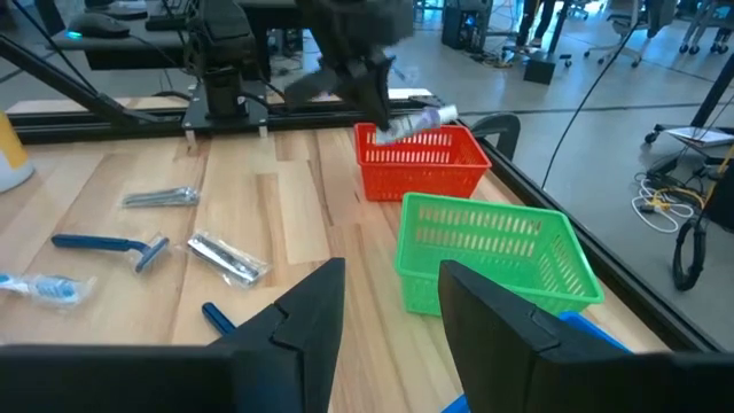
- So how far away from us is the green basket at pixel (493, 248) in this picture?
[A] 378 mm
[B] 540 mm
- [A] 378 mm
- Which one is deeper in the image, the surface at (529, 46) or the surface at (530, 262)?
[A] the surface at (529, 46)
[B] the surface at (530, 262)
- [A] the surface at (529, 46)
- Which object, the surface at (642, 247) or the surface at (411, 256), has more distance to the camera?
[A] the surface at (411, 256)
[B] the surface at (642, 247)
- [B] the surface at (642, 247)
